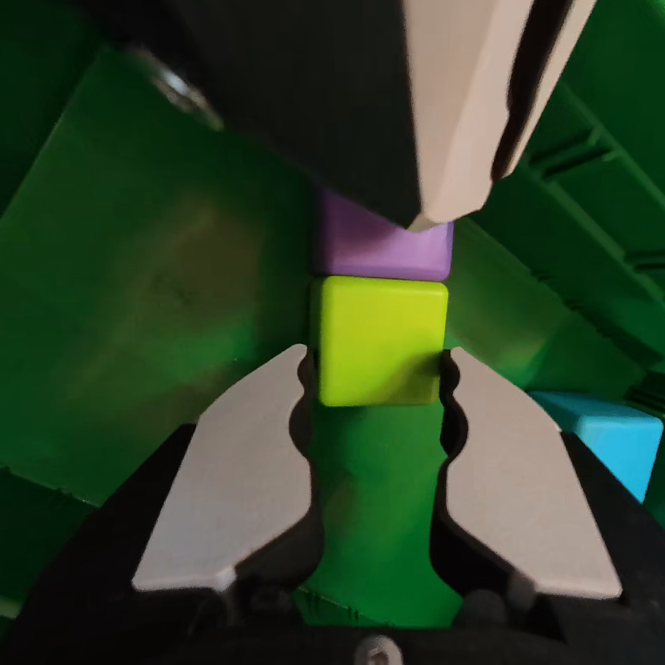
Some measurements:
What's the as-the-crow-flies distance from the blue cube at pixel 619,437 to the purple cube at pixel 383,249? Use a full sentence. The purple cube at pixel 383,249 lies at a distance from the blue cube at pixel 619,437 of about 12.1 centimeters.
Quick one: depth of the lime cube at pixel 378,341? Use a full sentence. Judging by eye, the lime cube at pixel 378,341 is 13.3 centimeters from the camera.
Find the distance between the lime cube at pixel 378,341 and point 561,12. Use a full sentence. The Euclidean distance from the lime cube at pixel 378,341 to point 561,12 measures 8.9 centimeters.
